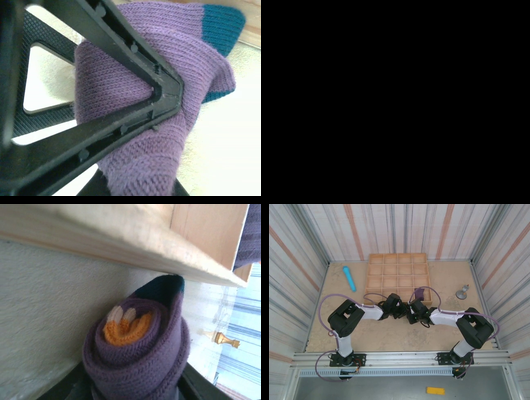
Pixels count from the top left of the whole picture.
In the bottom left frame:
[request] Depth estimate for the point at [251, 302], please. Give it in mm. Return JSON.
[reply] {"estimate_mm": 477}
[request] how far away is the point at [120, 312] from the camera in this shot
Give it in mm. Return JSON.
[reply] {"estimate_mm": 81}
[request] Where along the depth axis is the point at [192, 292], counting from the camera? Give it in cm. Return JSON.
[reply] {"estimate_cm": 19.4}
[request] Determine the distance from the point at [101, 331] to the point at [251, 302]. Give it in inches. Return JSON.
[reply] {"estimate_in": 21.9}
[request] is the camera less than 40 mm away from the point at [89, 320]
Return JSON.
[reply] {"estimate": false}
